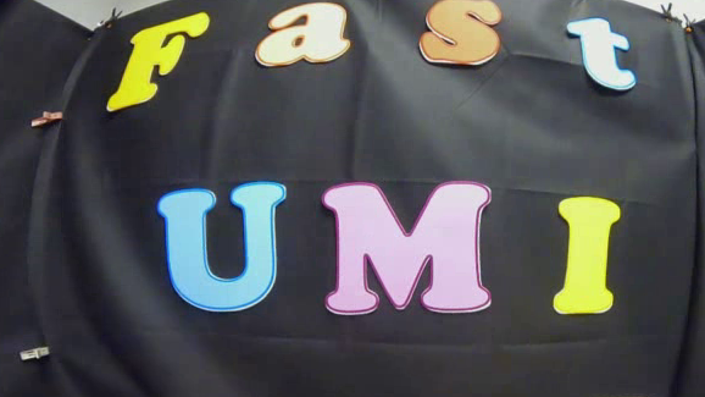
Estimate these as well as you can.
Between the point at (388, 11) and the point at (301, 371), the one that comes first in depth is the point at (301, 371).
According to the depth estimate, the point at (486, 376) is 76 cm from the camera.
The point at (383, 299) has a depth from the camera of 83 cm.
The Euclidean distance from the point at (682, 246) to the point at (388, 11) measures 105 cm.
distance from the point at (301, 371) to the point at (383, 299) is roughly 27 cm
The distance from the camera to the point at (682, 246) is 77 cm.
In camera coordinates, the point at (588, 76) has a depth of 89 cm.
